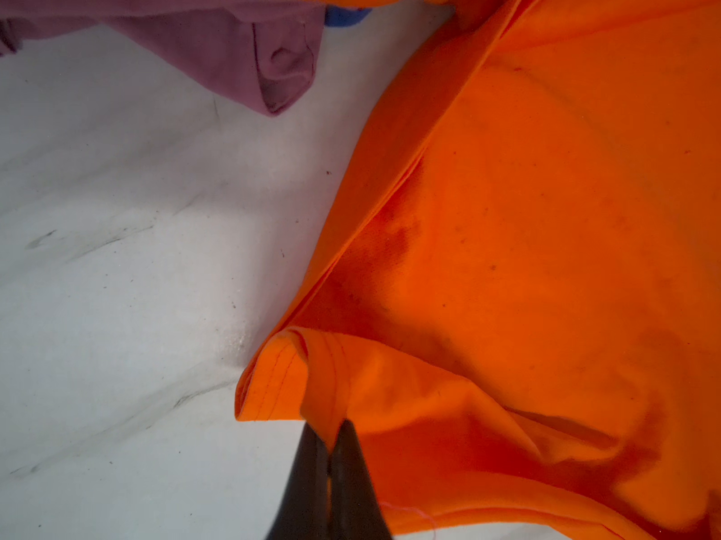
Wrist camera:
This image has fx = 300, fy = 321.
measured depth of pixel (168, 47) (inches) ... 4
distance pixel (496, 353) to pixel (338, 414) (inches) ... 5
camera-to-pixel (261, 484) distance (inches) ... 8
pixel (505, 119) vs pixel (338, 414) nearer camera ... pixel (338, 414)
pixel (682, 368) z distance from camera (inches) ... 9
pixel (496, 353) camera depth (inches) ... 8
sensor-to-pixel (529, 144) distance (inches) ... 6
